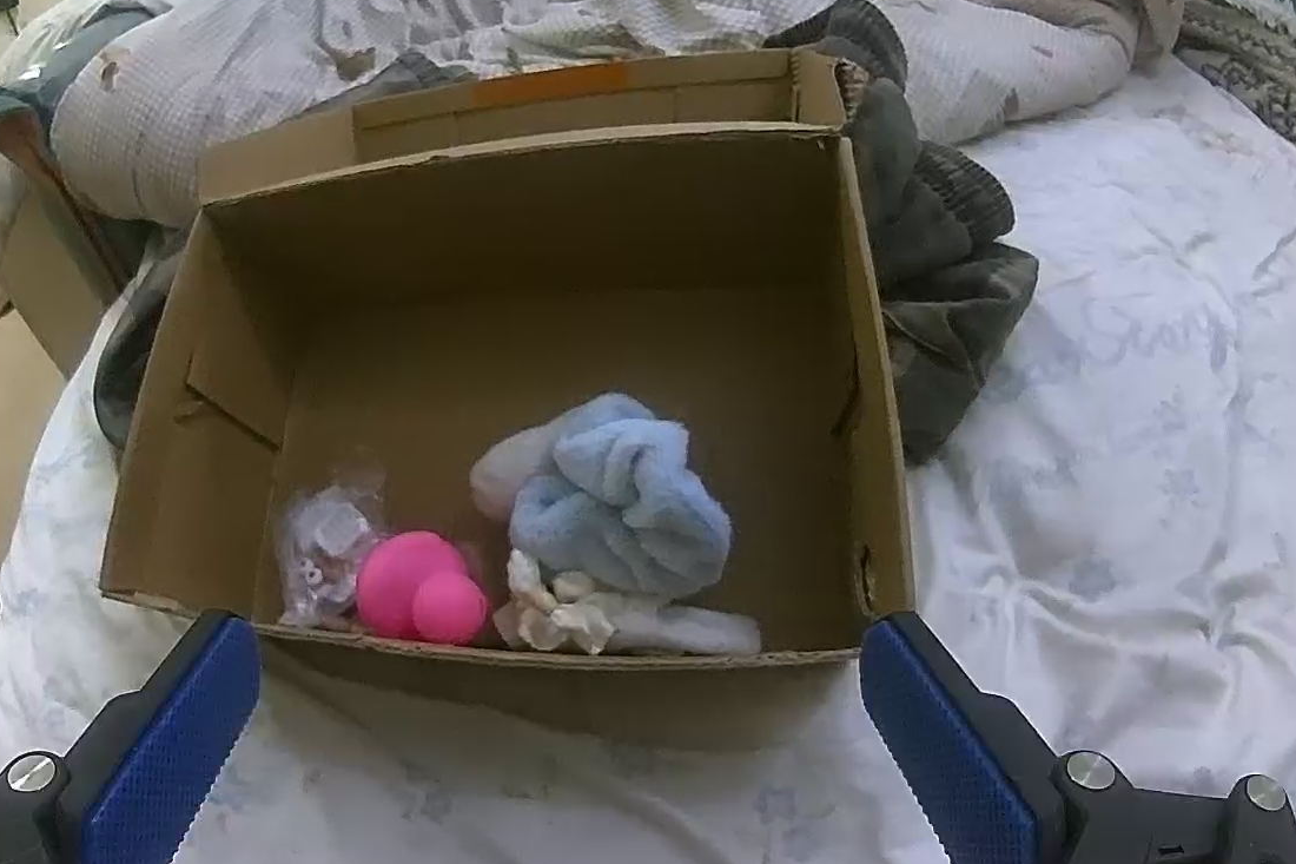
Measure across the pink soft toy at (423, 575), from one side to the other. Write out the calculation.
True size ≈ 4.1 cm
Opposite edges: (418, 638), (428, 532)
Size in pixels = √((428 - 418)² + (638 - 532)²) = 106 px
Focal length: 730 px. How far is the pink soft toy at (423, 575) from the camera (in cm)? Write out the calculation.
Depth = focal length × true size / size in pixels = 730 × 4.1 / 106 = 28.2 cm
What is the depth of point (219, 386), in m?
0.311
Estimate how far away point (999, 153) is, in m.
0.481
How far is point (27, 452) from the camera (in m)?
1.189
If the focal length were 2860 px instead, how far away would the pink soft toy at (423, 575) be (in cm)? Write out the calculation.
Depth = focal length × true size / size in pixels = 2860 × 4.1 / 106 = 110.6 cm
